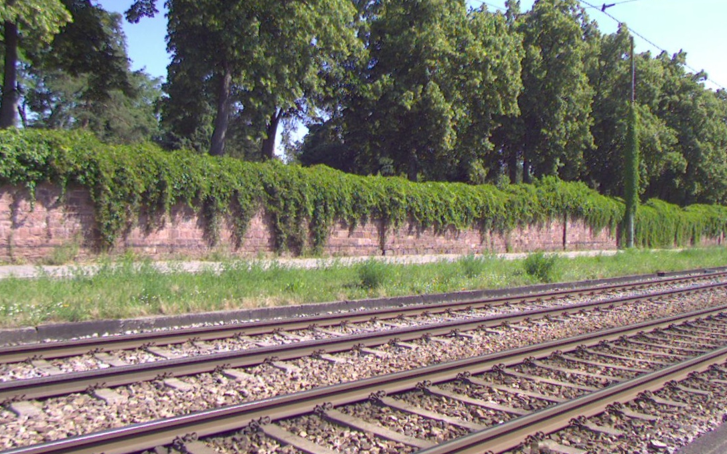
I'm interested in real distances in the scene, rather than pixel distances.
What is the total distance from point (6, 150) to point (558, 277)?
43.5ft

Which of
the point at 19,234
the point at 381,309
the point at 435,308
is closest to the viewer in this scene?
the point at 381,309

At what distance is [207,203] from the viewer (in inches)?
718

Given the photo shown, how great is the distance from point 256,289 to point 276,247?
9778mm

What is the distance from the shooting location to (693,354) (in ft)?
27.9

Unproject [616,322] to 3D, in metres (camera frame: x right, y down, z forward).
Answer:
(4.04, 1.48, 10.99)

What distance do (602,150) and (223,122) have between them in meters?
34.7

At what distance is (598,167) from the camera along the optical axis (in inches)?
1940

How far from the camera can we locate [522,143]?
40.1 metres

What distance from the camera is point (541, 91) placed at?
40.2 metres

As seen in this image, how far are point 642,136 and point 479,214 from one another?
2325 centimetres

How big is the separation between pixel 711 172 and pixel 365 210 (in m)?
44.5

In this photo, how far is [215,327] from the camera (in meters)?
8.25

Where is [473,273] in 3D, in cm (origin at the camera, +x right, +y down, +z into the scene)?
(245, 101, 1520)

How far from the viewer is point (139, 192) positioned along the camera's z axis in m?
16.3

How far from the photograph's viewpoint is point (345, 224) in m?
22.7

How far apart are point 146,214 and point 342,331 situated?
9.57 metres

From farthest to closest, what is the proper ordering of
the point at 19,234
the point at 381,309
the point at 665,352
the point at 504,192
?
the point at 504,192 → the point at 19,234 → the point at 381,309 → the point at 665,352

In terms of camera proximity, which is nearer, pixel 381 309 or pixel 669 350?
pixel 669 350

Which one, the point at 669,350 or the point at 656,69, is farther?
the point at 656,69

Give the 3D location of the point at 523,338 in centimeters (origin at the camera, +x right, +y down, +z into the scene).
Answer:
(212, 144, 907)

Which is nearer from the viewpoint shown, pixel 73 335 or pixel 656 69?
pixel 73 335

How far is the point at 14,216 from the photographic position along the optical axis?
14.3 m
